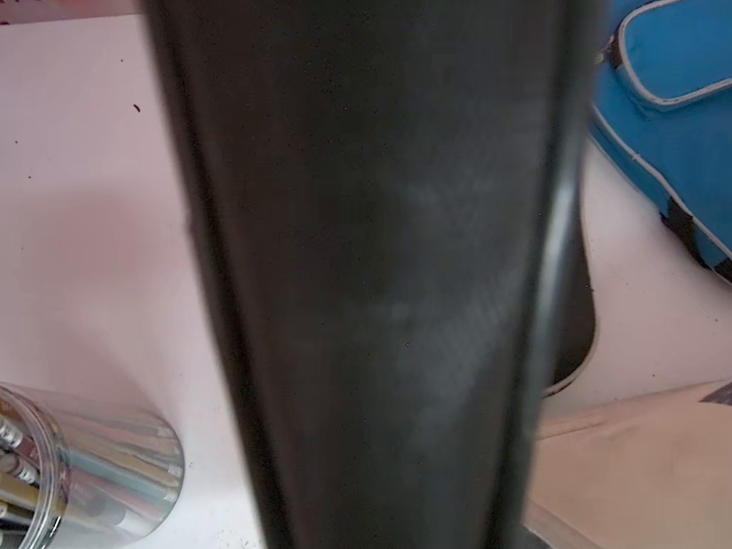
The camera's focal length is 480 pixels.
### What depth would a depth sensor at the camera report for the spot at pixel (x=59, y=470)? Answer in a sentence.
The picture puts the spot at pixel (x=59, y=470) at a depth of 20 centimetres.

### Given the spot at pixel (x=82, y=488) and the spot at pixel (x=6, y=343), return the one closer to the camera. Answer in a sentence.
Weighing the spot at pixel (x=82, y=488) against the spot at pixel (x=6, y=343) for camera distance, the nearer is the spot at pixel (x=82, y=488).

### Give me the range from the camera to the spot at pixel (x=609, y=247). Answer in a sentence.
From the viewpoint of this photo, the spot at pixel (x=609, y=247) is 38 centimetres away.

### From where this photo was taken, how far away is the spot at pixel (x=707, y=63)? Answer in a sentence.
Measured from the camera, the spot at pixel (x=707, y=63) is 39 centimetres away.

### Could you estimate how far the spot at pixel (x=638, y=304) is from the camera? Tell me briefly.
The spot at pixel (x=638, y=304) sits 37 centimetres from the camera.

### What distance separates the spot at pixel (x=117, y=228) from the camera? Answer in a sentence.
The camera depth at the spot at pixel (x=117, y=228) is 38 centimetres.

